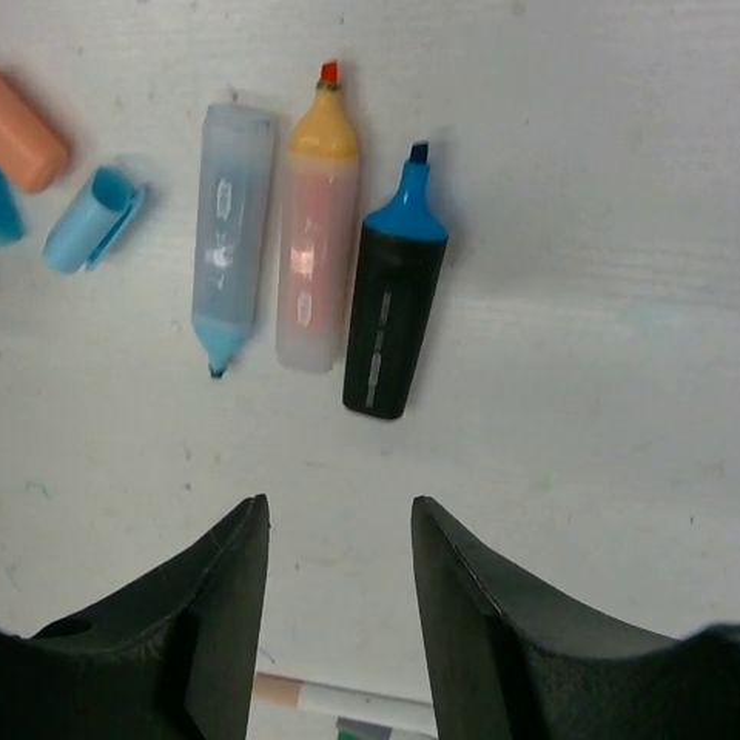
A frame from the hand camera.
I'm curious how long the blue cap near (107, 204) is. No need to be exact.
4 centimetres
